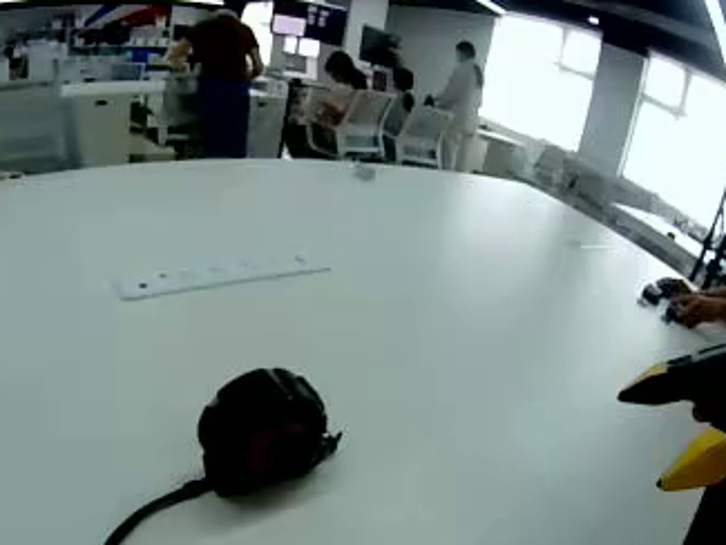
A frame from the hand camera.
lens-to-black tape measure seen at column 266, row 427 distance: 279 mm
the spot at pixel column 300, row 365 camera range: 458 mm
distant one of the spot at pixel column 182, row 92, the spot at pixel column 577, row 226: the spot at pixel column 182, row 92
